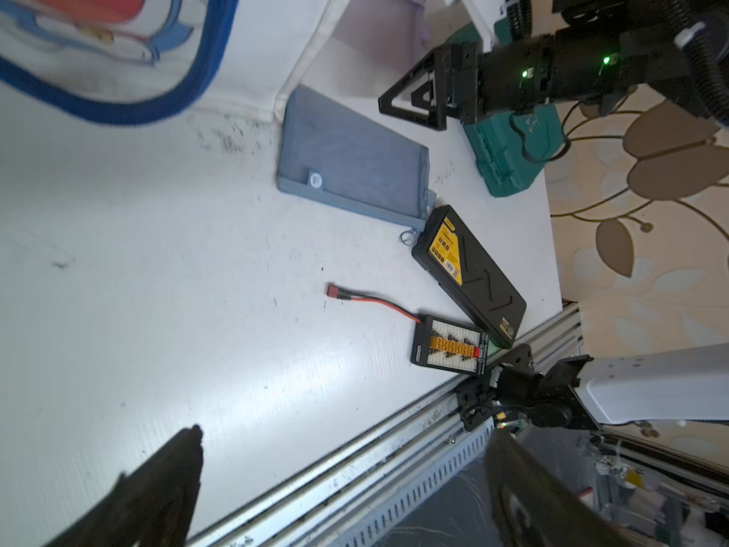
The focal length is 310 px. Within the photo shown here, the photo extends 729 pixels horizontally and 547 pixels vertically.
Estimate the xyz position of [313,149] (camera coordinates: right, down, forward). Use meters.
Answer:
(-0.062, -0.137, 0.357)

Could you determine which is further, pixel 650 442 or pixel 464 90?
pixel 650 442

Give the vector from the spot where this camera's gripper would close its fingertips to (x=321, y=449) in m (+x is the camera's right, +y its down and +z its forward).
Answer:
(-0.044, 0.142, 0.260)

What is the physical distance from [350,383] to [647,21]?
0.402m

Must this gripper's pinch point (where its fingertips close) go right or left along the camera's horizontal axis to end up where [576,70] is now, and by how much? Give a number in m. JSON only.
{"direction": "right", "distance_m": 0.183}

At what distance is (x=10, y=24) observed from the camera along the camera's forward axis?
0.194 metres

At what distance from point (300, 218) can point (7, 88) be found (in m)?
0.251

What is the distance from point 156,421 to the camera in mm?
265

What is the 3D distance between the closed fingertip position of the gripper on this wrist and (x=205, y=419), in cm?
25.8

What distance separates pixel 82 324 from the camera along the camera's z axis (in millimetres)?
237

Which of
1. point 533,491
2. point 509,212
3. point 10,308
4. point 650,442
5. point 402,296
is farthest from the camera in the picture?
point 650,442

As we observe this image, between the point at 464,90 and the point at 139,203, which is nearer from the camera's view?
the point at 139,203

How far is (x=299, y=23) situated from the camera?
214 mm

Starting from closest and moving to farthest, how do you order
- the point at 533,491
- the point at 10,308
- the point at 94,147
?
the point at 533,491 < the point at 10,308 < the point at 94,147

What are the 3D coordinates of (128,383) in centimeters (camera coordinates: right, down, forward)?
(-20.8, 9.1, 25.4)

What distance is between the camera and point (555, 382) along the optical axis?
1.388ft

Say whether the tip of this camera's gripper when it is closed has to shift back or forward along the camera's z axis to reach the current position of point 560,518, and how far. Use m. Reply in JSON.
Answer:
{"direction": "back", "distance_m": 0.029}

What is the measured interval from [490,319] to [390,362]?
0.184 m

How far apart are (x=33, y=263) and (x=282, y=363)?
0.225 meters

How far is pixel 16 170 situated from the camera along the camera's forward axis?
0.216m

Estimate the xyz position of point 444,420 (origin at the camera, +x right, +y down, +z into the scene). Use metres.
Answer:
(0.117, 0.207, 0.469)

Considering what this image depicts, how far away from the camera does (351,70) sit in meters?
0.388

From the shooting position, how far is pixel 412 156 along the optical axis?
1.448ft

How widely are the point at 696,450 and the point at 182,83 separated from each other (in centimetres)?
95.9

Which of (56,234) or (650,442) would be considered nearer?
(56,234)

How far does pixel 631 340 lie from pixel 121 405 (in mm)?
844

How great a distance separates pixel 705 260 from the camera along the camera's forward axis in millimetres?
547
